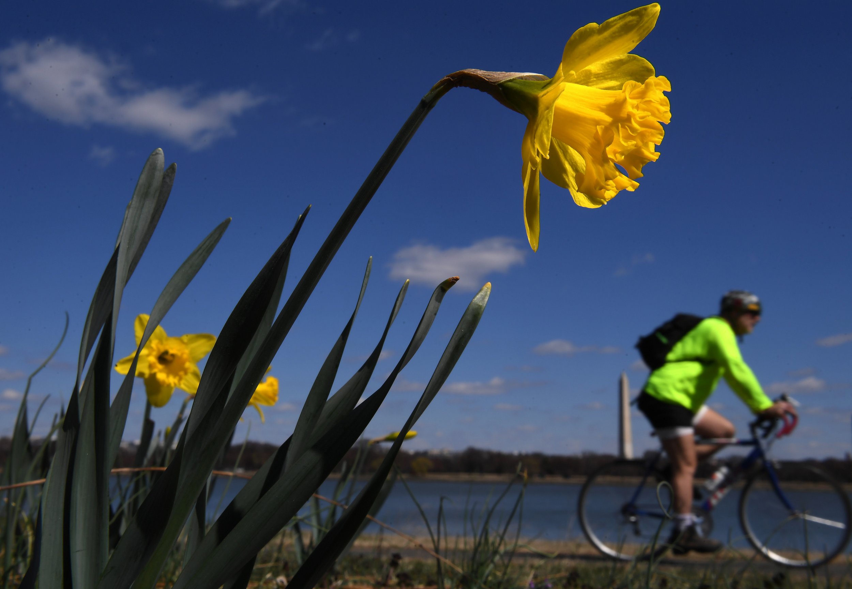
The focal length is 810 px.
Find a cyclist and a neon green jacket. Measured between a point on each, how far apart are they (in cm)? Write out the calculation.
Cyclist: at (688, 401), depth ≈ 489.9 cm
Neon green jacket: at (705, 368), depth ≈ 494.1 cm
Difference in the image plane ≈ 22.4 cm
Depth difference = 494.1 − 489.9 = 4.2 cm
Distance = √(difference in the image plane² + depth difference²) = √(22.4² + 4.2²) = 22.8 cm
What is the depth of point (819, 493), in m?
5.371
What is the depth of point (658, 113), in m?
2.053
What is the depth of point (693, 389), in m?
4.925
